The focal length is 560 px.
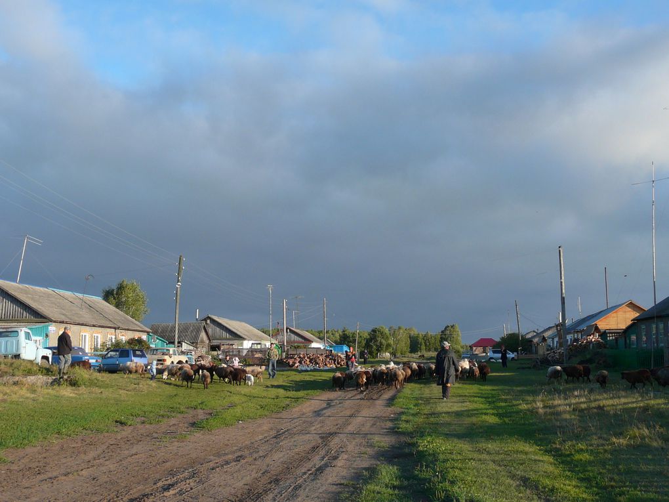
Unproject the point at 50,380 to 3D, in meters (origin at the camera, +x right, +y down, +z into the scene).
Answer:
(-9.65, 4.39, 18.98)

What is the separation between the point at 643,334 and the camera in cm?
4266

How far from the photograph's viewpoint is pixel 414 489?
294 inches

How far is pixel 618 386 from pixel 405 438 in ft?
50.2

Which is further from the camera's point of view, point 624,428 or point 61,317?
point 61,317

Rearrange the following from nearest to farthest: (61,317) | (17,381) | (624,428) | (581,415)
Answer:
(624,428) < (581,415) < (17,381) < (61,317)

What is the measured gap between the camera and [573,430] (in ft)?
39.4

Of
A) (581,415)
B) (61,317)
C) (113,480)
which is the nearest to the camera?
(113,480)

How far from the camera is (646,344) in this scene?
41875 mm

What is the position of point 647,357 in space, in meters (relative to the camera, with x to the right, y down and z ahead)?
(18.39, 6.29, 32.91)

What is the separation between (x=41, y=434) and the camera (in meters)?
11.2

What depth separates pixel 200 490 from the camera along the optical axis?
24.4 feet

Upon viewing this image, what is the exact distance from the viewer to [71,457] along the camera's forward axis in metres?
9.62

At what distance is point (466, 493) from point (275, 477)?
9.29ft

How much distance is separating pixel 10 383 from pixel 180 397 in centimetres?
528

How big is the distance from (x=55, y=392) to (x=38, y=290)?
108 ft

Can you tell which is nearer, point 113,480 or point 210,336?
point 113,480

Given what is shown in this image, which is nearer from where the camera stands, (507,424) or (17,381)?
(507,424)

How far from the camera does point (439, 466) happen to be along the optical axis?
8.53m

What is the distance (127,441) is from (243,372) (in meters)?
13.6

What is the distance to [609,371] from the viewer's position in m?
34.1

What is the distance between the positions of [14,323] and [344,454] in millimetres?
36906

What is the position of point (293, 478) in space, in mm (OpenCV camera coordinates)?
(-599, 3316, 8172)
